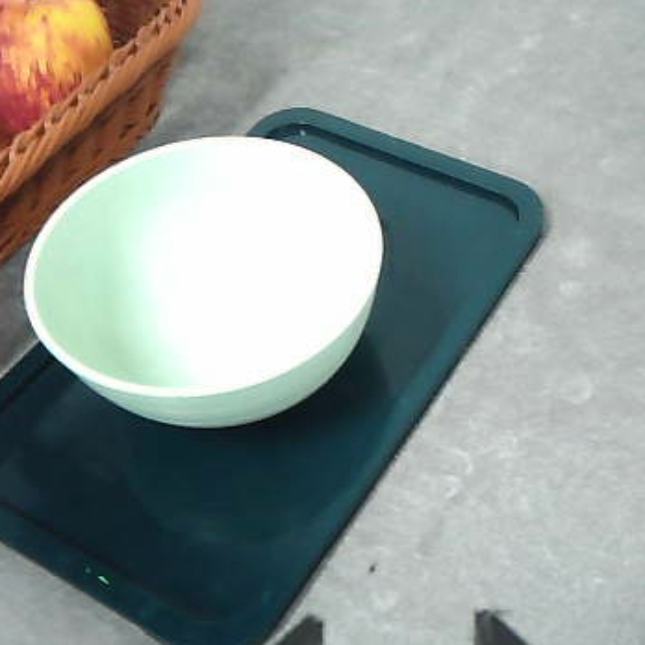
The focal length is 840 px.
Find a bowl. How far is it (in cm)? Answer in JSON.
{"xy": [201, 280], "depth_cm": 37.1}
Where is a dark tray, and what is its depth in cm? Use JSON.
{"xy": [197, 531], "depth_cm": 32.0}
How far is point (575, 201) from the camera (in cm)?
41.4
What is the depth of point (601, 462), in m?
0.335
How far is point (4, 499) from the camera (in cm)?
33.0
